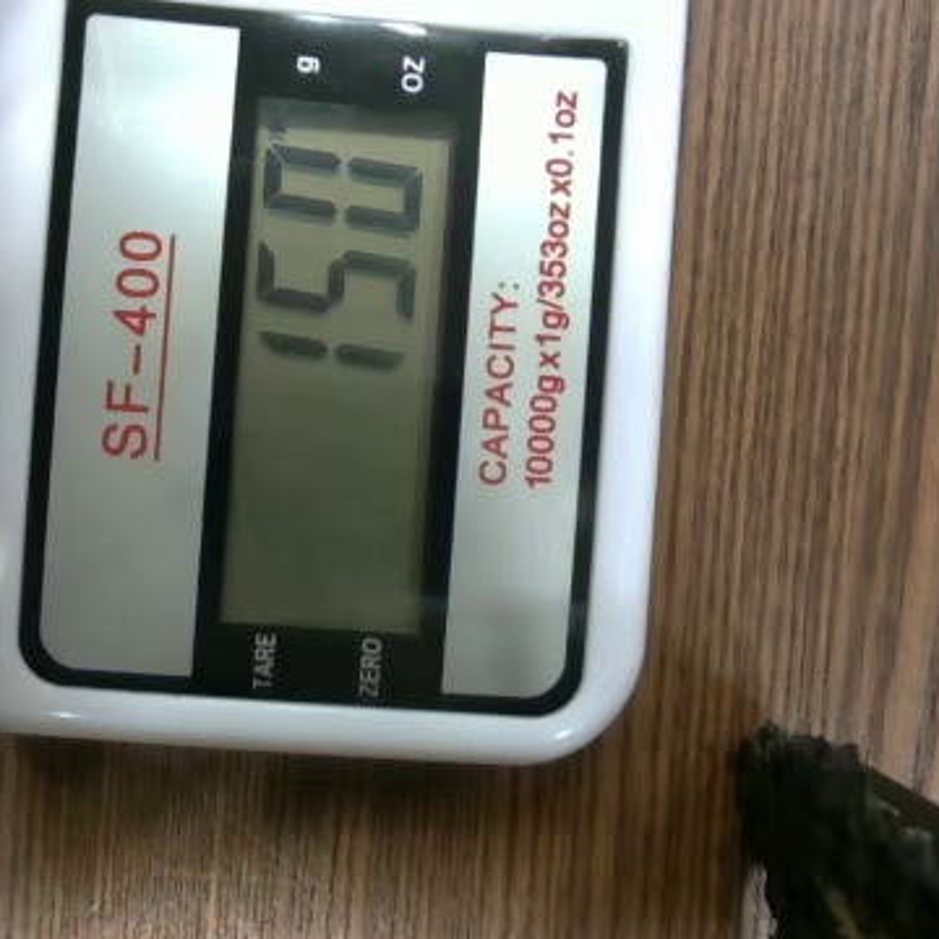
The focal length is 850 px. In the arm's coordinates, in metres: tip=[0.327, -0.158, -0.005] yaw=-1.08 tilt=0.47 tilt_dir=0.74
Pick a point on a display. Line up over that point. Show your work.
Display: at (335, 389)
Where the gripper would land: (373, 750)
Error right in the picture ≈ -0.002 m
Error up in the picture ≈ 0.042 m
Picture right, in the arm's axes = (cos(yaw), sin(yaw)) = (cos(-1.08), sin(-1.08)) = (0.471, -0.882)
Picture up, in the arm's axes = (-sin(yaw), cos(yaw)) = (0.882, 0.471)
Move = error right × picture right + error up × picture up = -0.002 × (0.471, -0.882) + 0.042 × (0.882, 0.471) = (0.036, 0.022) m
New position = tip + move = (0.327, -0.158) + (0.036, 0.022) = (0.363, -0.136) m
Distance to move = √(0.036² + 0.022²) = 0.042 m
Lined up before moving (within 0.02 m)? 0.042 ≥ 0.02, so no
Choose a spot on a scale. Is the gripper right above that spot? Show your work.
Scale: at (168, 468)
Where the gripper would land: (373, 750)
Error right in the picture ≈ -0.018 m
Error up in the picture ≈ 0.034 m
Picture right, in the arm's axes = (cos(yaw), sin(yaw)) = (cos(-1.08), sin(-1.08)) = (0.471, -0.882)
Picture up, in the arm's axes = (-sin(yaw), cos(yaw)) = (0.882, 0.471)
Move = error right × picture right + error up × picture up = -0.018 × (0.471, -0.882) + 0.034 × (0.882, 0.471) = (0.022, 0.032) m
New position = tip + move = (0.327, -0.158) + (0.022, 0.032) = (0.349, -0.126) m
Distance to move = √(0.022² + 0.032²) = 0.039 m
Lined up (within 0.02 m)? 0.039 ≥ 0.02, so no
